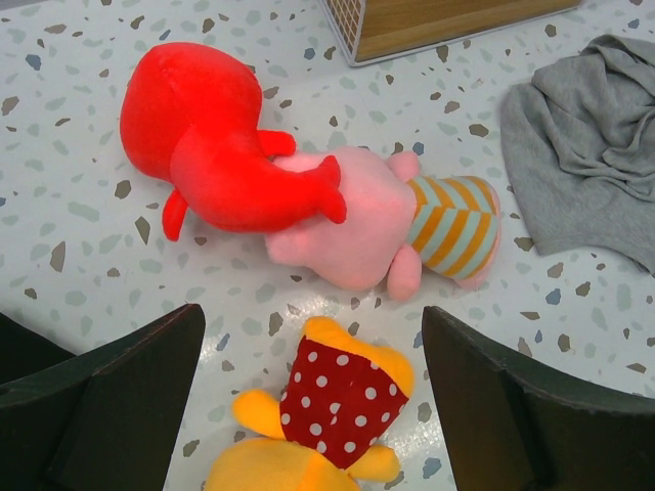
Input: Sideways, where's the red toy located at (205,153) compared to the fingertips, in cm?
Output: 8.2 cm left
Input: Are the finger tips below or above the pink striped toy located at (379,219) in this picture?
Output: below
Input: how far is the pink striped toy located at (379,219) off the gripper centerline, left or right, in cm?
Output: 4.2 cm right
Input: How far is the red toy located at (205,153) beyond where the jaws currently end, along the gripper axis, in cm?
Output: 15.7 cm
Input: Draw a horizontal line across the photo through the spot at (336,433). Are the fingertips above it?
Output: yes
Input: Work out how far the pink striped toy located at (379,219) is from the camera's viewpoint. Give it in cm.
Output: 29.2 cm
